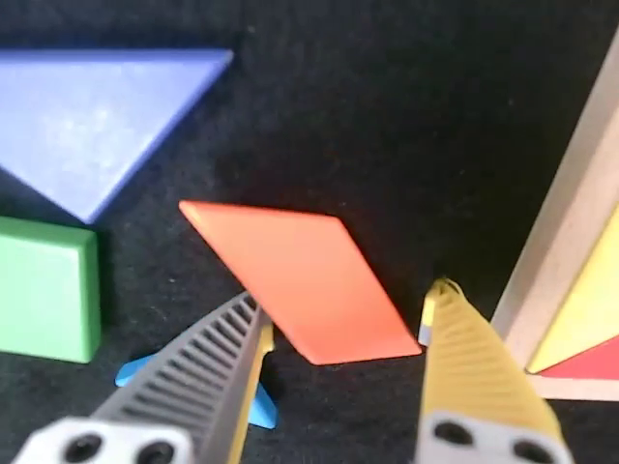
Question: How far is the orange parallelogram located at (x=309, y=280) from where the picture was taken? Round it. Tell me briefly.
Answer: About 0.10 meters.

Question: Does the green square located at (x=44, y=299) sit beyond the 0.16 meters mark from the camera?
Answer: no

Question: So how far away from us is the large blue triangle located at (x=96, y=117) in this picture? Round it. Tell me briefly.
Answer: 0.08 meters.

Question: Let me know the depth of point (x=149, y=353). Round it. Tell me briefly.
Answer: Point (x=149, y=353) sits about 0.12 meters away.

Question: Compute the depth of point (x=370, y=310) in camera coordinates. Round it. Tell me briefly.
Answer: I'd say 0.10 meters.

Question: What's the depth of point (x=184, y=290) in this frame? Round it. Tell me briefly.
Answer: Roughly 0.11 meters from the viewpoint.

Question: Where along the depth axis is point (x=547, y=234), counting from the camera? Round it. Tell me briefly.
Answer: Its depth is about 0.10 meters.

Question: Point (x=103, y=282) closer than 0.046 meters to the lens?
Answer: no

